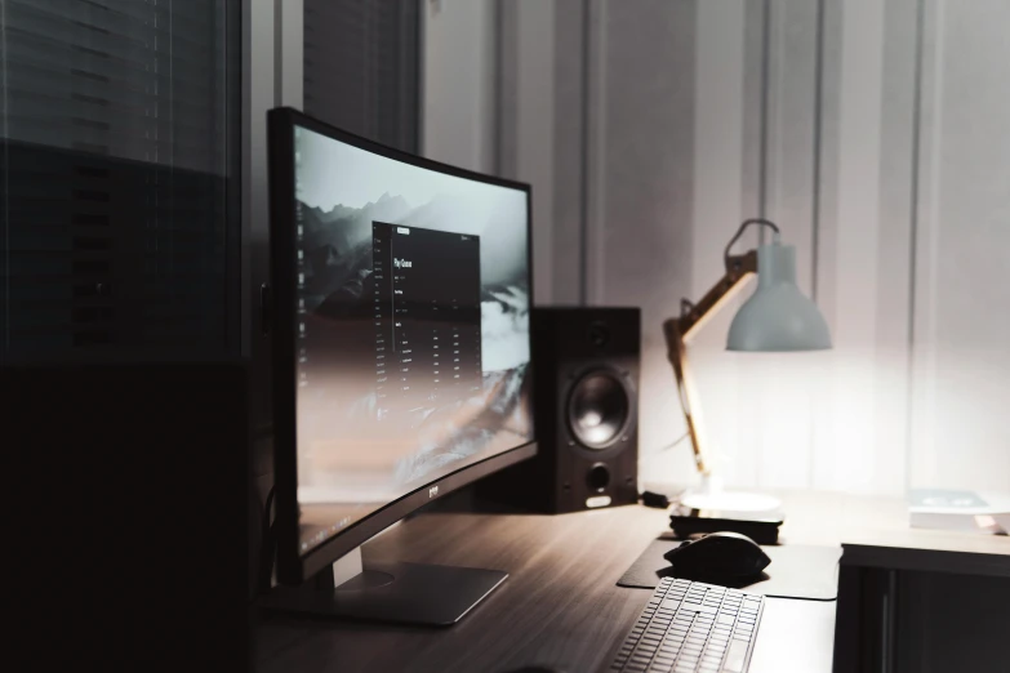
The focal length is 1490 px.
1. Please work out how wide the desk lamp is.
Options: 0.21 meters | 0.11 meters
0.21 meters
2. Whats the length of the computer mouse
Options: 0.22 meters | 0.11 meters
0.11 meters
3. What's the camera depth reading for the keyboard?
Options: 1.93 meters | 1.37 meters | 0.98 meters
1.37 meters
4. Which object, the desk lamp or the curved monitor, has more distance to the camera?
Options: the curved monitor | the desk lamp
the desk lamp
